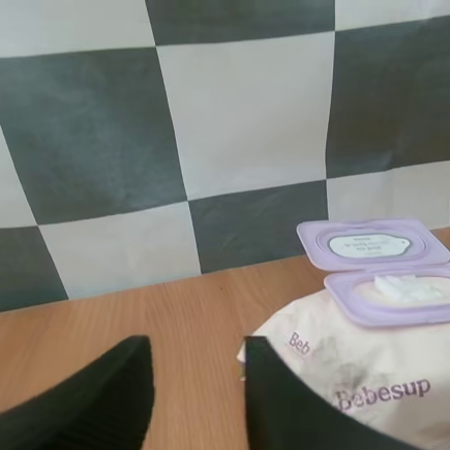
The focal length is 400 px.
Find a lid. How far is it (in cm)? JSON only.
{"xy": [382, 243], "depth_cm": 31.9}
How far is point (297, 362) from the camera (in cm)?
23.5
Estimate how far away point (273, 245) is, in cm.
46.2
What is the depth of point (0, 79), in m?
0.346
